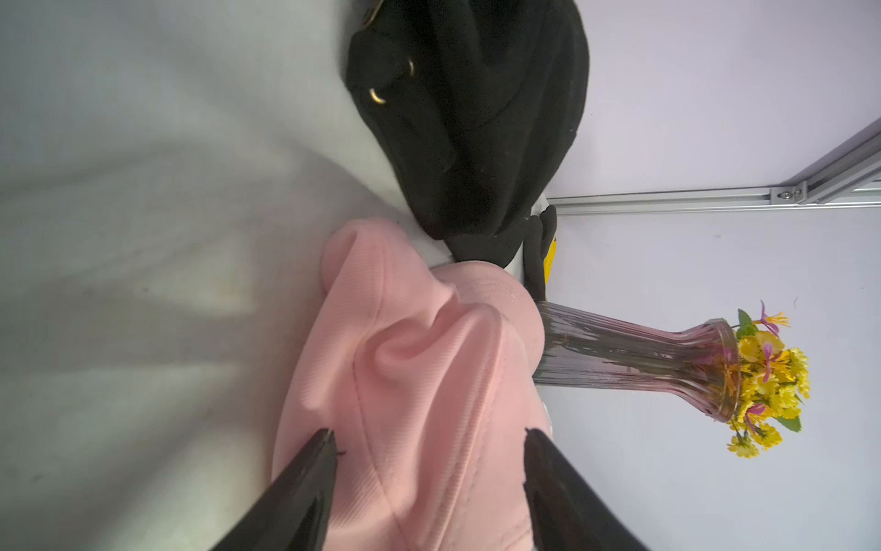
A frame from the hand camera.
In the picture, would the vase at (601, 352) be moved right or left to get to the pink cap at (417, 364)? Left.
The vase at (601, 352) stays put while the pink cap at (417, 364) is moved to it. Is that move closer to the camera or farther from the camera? Farther.
